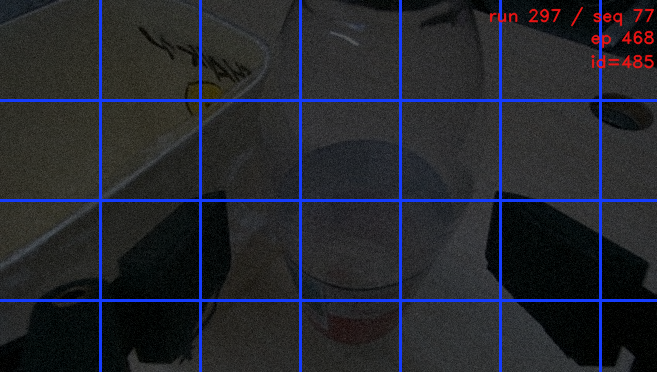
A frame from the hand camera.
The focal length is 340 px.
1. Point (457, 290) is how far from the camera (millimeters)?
approximately 224 mm
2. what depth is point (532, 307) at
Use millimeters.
approximately 80 mm
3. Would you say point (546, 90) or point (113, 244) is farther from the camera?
point (546, 90)
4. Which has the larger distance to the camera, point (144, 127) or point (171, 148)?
point (144, 127)
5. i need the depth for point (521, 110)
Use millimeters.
approximately 315 mm
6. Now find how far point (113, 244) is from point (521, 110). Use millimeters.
approximately 337 mm
